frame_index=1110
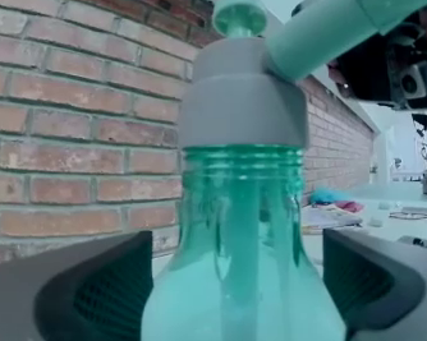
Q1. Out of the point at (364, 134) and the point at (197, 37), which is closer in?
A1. point at (197, 37)

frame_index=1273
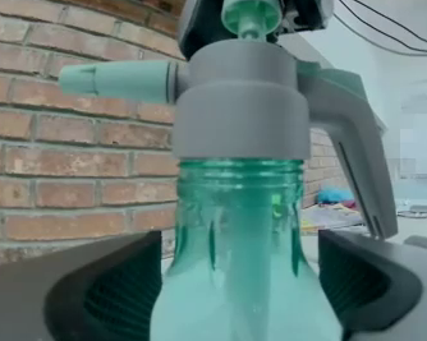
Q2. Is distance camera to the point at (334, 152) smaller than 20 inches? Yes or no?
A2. No.

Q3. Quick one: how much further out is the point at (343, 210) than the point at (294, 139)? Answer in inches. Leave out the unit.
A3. 22

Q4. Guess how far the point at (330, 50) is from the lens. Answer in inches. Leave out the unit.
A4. 27

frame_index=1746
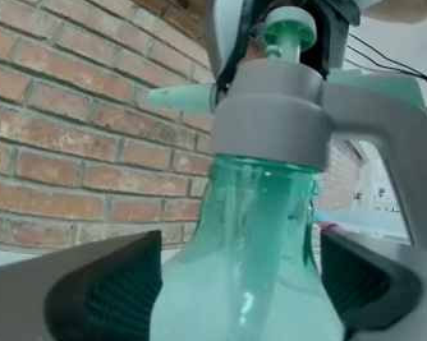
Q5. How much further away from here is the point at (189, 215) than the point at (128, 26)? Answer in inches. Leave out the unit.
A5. 7

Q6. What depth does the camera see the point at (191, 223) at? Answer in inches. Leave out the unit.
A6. 20

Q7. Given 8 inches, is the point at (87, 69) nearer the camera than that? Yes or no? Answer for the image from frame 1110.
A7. No.

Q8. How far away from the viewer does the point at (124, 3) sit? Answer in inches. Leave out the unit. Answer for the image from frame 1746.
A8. 12

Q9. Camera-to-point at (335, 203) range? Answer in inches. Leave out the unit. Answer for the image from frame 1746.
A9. 59

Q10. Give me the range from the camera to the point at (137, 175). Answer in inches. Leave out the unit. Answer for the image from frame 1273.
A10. 15

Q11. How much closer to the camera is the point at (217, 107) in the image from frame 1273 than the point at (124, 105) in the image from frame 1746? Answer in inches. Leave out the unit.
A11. 12

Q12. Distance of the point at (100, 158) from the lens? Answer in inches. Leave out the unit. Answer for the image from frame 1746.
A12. 14

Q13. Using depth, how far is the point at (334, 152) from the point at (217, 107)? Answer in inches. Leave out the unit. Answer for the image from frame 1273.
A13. 46

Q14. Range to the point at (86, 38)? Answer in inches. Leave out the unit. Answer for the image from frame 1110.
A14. 12

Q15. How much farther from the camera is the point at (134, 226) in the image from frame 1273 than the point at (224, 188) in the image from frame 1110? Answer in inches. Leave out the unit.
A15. 12

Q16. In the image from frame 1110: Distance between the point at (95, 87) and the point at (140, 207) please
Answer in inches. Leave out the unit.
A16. 10

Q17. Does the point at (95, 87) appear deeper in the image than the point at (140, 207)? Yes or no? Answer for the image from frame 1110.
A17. No.

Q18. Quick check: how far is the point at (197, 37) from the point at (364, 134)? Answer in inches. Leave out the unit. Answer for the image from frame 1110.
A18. 86

